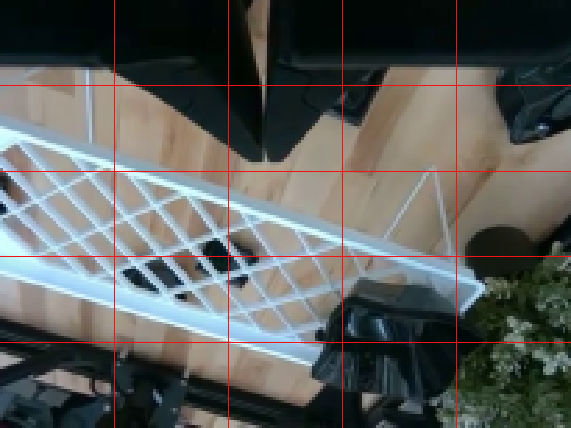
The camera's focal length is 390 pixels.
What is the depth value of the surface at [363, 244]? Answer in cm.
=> Somewhere near 23.6 cm.
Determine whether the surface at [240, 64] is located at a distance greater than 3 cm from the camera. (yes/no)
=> yes
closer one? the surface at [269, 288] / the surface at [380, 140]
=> The surface at [380, 140] is nearer the lens.
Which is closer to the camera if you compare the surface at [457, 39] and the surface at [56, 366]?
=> The surface at [457, 39], by the look of it.
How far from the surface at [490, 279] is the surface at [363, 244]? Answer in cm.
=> Best guess: 10.7 cm.
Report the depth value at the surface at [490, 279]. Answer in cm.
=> 26.9 cm from the camera.
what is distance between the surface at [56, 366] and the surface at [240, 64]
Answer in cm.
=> My estimate is 69.5 cm.
